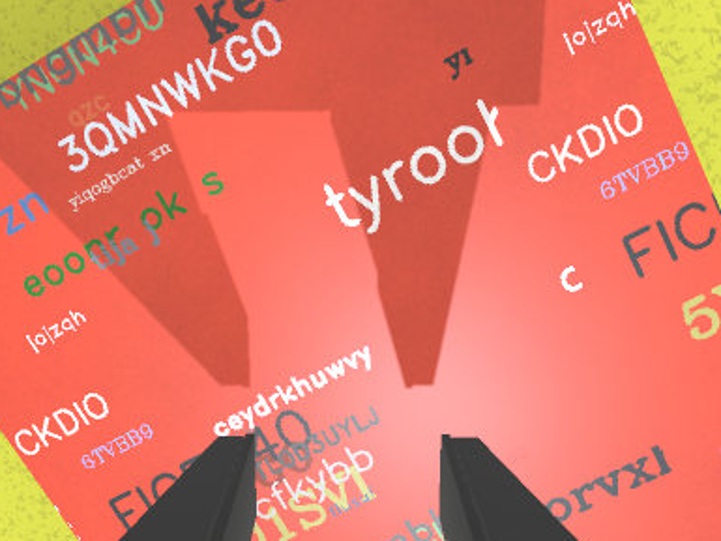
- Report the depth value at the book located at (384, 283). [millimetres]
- Roughly 132 millimetres.
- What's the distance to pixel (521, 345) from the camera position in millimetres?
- Roughly 135 millimetres.
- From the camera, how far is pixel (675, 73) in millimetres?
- 140 millimetres or so.
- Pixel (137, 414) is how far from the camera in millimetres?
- Looks like 137 millimetres.
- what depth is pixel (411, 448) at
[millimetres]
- Pixel (411, 448) sits about 139 millimetres away.
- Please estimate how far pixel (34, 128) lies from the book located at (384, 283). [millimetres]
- approx 65 millimetres
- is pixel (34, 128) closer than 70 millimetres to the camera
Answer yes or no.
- No
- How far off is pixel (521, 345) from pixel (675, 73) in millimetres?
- ~56 millimetres
